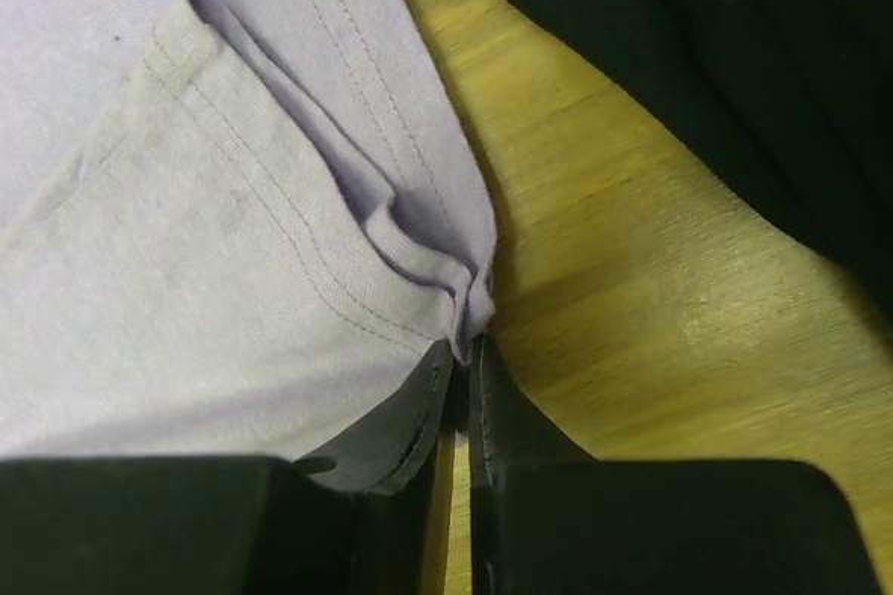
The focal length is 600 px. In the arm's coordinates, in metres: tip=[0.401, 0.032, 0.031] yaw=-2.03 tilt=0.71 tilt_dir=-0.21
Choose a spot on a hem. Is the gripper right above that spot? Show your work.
Hem: at (454, 287)
Where the gripper would land: (467, 350)
Offset right in the image ≈ -0.003 m
Offset up in the image ≈ 0.017 m
Image right, in the arm's axes = (cos(yaw), sin(yaw)) = (cos(-2.03), sin(-2.03)) = (-0.443, -0.896)
Image up, in the arm's axes = (-sin(yaw), cos(yaw)) = (0.896, -0.443)
Move = offset right · image right + offset up · image up = -0.003 · (-0.443, -0.896) + 0.017 · (0.896, -0.443) = (0.017, -0.005) m
New position = tip + move = (0.401, 0.032) + (0.017, -0.005) = (0.418, 0.027) m
Length of the move = √(0.017² + (-0.005)²) = 0.018 m
Lined up (within 0.02 m)? 0.018 < 0.02, so yes
